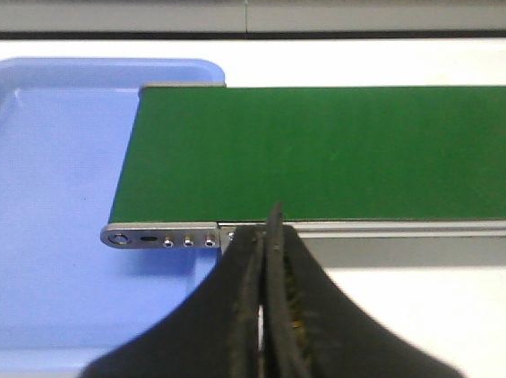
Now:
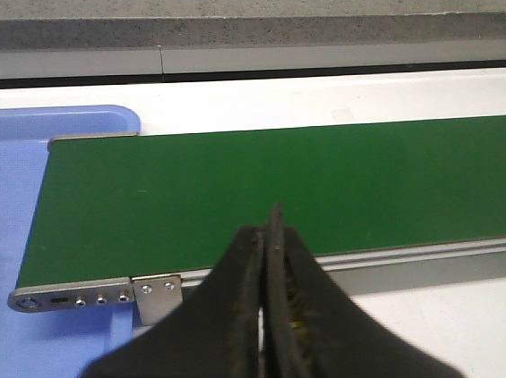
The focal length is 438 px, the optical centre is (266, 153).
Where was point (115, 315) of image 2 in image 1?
[198, 260]
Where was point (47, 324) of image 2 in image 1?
[136, 262]
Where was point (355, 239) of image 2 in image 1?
[452, 207]
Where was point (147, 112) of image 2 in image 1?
[230, 66]
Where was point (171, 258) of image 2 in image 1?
[256, 209]
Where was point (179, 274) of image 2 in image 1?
hidden
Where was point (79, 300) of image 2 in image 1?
[167, 241]
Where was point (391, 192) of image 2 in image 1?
[495, 162]
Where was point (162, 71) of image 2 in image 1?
[246, 28]
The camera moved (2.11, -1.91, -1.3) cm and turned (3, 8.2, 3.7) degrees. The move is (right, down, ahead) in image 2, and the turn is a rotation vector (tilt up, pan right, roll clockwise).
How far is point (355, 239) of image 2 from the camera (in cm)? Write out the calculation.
Same point in image 1: (452, 207)
Lens distortion: small
With the camera's turn undone = (452, 207) rotated by (-3, -8.2, -3.7) degrees = (386, 218)
Shift in x = 386 - 355 = 31 px
Pixels from centre = 386 - 266 = 120 px
Depth = (focal length * move right - pixels from centre * move ahead) / shift = (438 * 2.11 - 120 * (-1.3)) / 31 = (924.18 - (-156)) / 31 = 1080.18 / 31 = 34.8 cm
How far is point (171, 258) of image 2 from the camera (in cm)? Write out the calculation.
Same point in image 1: (256, 209)
Lens distortion: small
With the camera's turn undone = (256, 209) rotated by (-3, -8.2, -3.7) degrees = (197, 236)
Shift in x = 197 - 171 = 26 px
Pixels from centre = 197 - 266 = -69 px
Depth = (focal length * move right - pixels from centre * move ahead) / shift = (438 * 2.11 - (-69) * (-1.3)) / 26 = (924.18 - 89.7) / 26 = 834.48 / 26 = 32.1 cm
